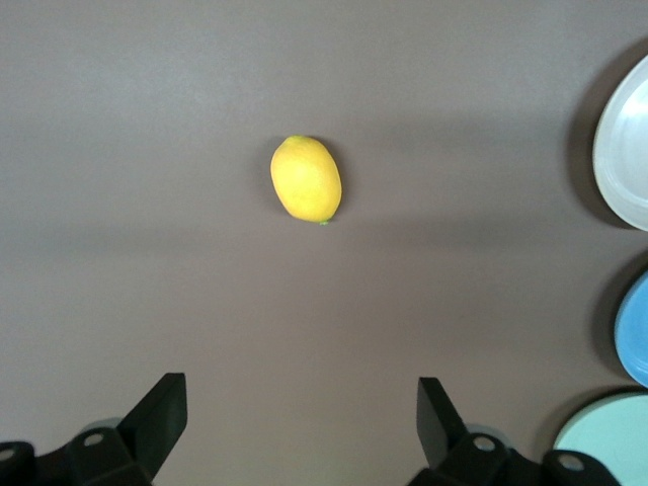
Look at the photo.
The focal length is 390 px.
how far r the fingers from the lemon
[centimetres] 23 centimetres.
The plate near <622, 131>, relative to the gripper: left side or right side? Right.
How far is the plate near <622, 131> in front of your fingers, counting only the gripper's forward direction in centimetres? 24 centimetres.
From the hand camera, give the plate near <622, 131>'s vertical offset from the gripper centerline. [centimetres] 16 centimetres up.
